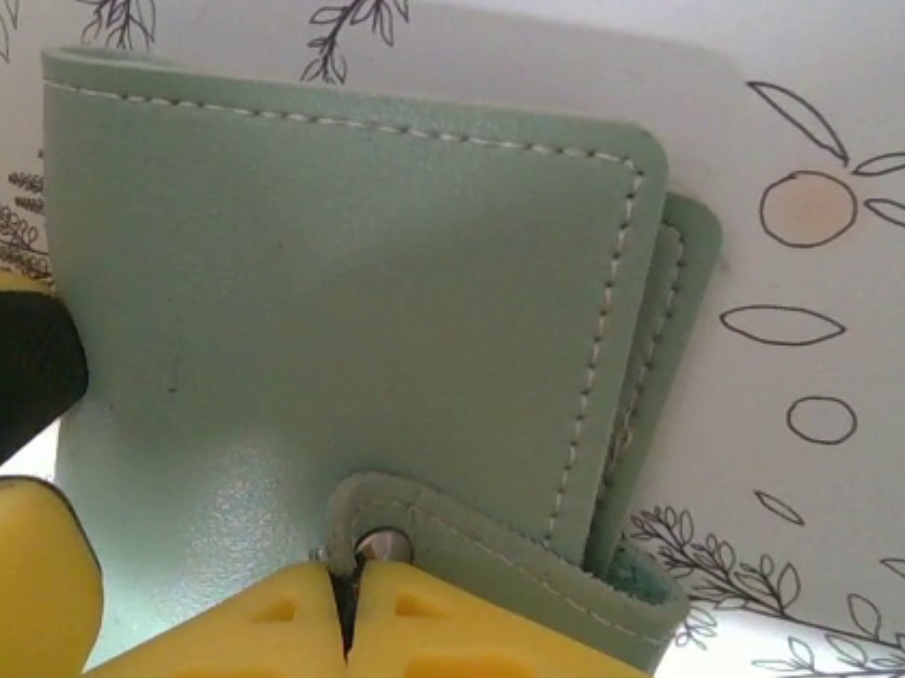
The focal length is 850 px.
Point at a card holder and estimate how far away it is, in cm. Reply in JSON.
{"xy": [359, 307], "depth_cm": 9.2}
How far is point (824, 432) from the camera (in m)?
0.089
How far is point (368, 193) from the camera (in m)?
0.088
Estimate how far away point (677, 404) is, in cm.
9.4
